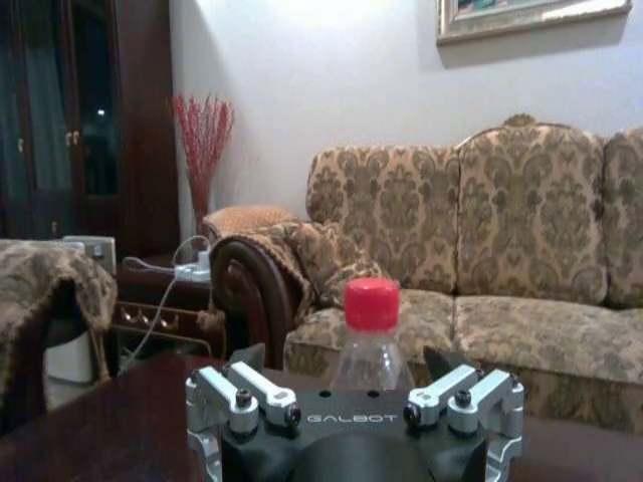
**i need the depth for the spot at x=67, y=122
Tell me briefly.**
The depth at the spot at x=67, y=122 is 2.16 m.

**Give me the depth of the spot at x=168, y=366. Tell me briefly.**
The depth at the spot at x=168, y=366 is 0.66 m.

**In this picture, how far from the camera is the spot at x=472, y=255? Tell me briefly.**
The spot at x=472, y=255 sits 1.38 m from the camera.

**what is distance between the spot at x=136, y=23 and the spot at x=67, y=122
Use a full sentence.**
The spot at x=67, y=122 lies at a distance from the spot at x=136, y=23 of about 0.68 m.

